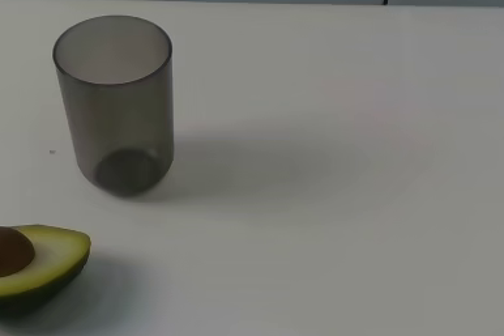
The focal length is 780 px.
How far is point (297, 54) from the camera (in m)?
0.610
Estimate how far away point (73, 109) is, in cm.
45.9
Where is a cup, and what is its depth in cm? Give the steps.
Pixel: (114, 102)
Opposite edges: (111, 16), (116, 195)
Apparent size = √((116 − 111)² + (195 − 16)²) = 179 px
Physical size ≈ 11.0 cm
Distance = focal length × physical size / apparent size = 780 × 11.0 / 179 = 47.9 cm
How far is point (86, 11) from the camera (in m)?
0.648
